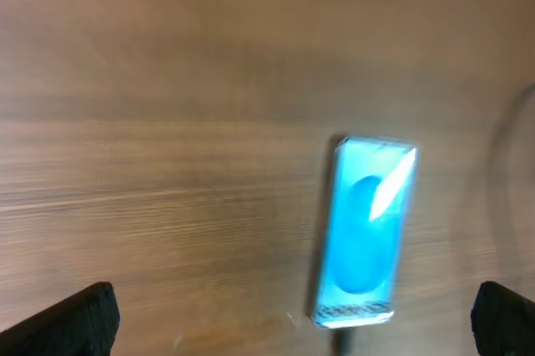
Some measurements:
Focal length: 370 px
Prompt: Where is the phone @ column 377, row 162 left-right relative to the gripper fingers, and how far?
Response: Around 60mm to the right.

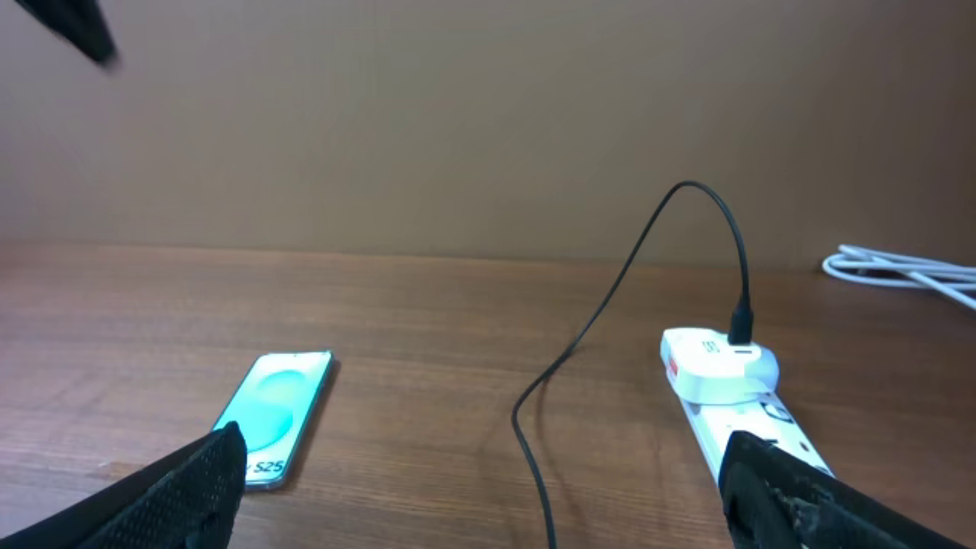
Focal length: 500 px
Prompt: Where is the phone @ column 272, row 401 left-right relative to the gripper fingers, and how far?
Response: Around 165mm to the left.

